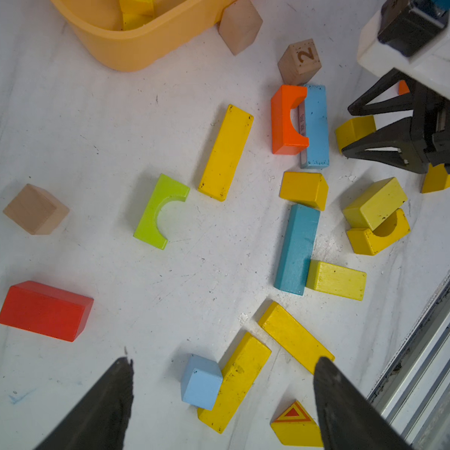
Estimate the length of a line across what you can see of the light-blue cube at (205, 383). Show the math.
Physical span ≈ 3.6 cm
Edges: (183, 376), (219, 388)
Apparent span = √((219 − 183)² + (388 − 376)²) = 38 px
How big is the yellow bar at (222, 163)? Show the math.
Physical span ≈ 9.1 cm
Edges: (211, 196), (242, 110)
Apparent span = √((242 − 211)² + (196 − 110)²) = 91 px
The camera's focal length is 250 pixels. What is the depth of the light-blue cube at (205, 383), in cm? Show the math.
Depth = focal length × physical span ÷ apparent span = 250 × 3.6 ÷ 38 = 23.7 cm
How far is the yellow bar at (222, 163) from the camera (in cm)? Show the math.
Depth = focal length × physical span ÷ apparent span = 250 × 9.1 ÷ 91 = 25.0 cm
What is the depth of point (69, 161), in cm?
24.0
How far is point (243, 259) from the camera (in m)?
0.275
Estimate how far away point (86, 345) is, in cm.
24.0
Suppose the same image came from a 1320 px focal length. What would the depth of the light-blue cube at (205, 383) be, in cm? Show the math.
Depth = focal length × physical span ÷ apparent span = 1320 × 3.6 ÷ 38 = 125.1 cm
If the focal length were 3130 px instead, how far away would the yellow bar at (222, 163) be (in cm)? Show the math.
Depth = focal length × physical span ÷ apparent span = 3130 × 9.1 ÷ 91 = 313.0 cm
